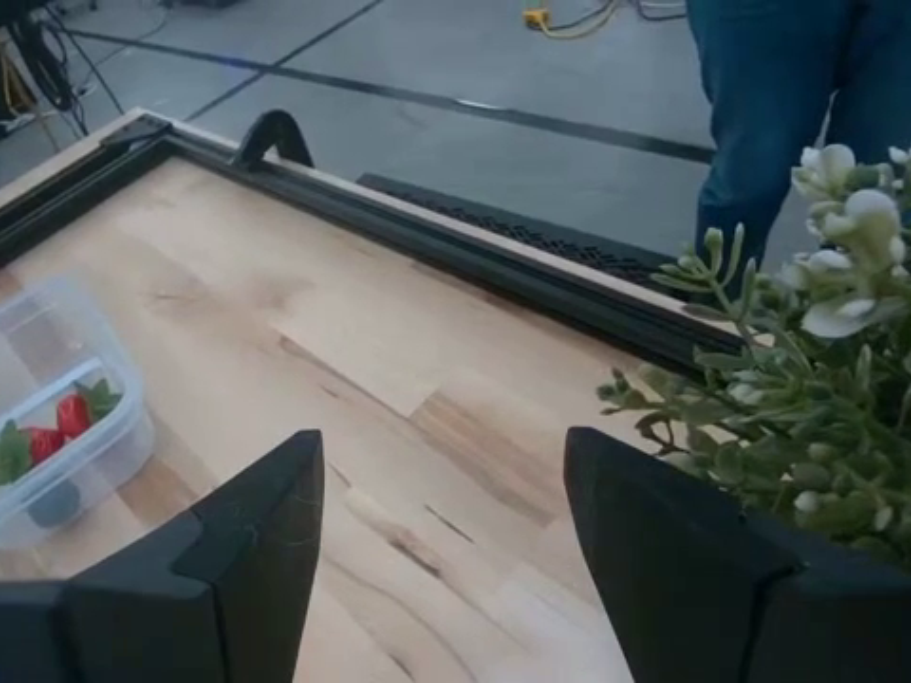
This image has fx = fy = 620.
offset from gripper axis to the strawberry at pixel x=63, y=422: left by 193 mm, down by 105 mm
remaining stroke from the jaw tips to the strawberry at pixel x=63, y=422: 211 mm
